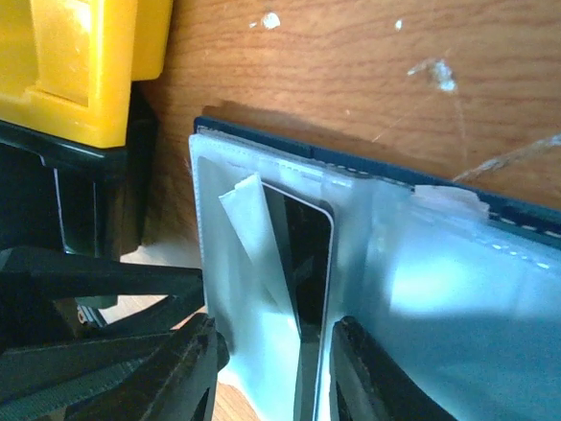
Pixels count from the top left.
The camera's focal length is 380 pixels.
What's the camera depth reading for the surface at (500, 218)? A rough figure will do.
0.06 m.
In this picture, how far from the camera is the surface at (361, 311)? A rough figure will do.
0.09 m.
Is the surface at (444, 172) more distant from the camera than 0.03 m?
Yes.
Depth difference? the surface at (274, 174) vs. the surface at (532, 390). A rough figure will do.
0.03 m.
Which of the two, the surface at (38, 70) or the surface at (165, 391), is further from the camera?
The surface at (38, 70).
Determine the distance from the surface at (532, 390) to the surface at (500, 218). A rough figure will do.
0.03 m.
Measure the straight-line distance from the surface at (274, 174) to the surface at (361, 311). A rough figure will do.
0.04 m.
